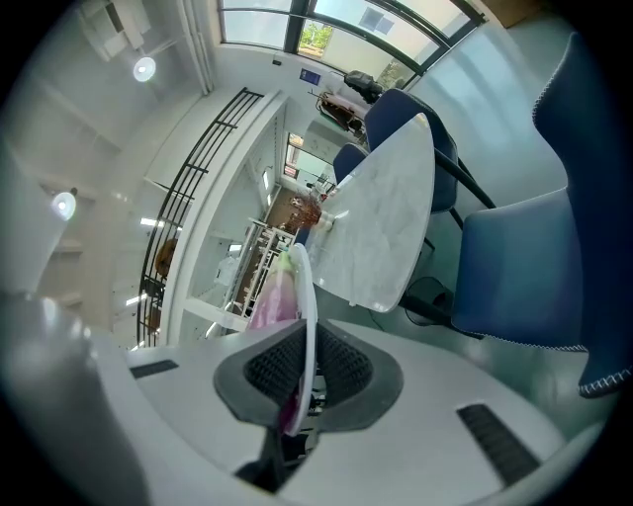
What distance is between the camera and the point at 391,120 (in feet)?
1.82

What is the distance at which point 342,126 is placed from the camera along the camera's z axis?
2676 mm

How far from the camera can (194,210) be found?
2.37 meters

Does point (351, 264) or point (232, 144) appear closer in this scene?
point (351, 264)

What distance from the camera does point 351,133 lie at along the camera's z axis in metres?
3.39

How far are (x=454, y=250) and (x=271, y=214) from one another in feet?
16.69

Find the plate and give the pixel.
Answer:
[310,296]

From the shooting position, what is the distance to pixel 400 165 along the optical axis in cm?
37.8

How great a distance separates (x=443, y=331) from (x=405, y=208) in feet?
2.72

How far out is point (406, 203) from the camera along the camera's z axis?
31.0 centimetres

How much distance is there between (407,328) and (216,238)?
177.88 inches

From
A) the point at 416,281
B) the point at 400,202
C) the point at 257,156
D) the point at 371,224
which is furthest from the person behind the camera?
the point at 257,156

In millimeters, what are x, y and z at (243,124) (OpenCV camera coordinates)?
(-1612, -2802, 2552)

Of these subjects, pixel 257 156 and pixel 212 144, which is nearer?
pixel 212 144

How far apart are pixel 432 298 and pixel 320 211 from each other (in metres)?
0.72

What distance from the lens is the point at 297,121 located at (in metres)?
3.58

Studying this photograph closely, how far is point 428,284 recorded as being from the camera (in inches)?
25.11

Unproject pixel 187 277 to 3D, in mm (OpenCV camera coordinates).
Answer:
(-2571, 551, 2419)

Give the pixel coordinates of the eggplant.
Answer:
(269, 296)
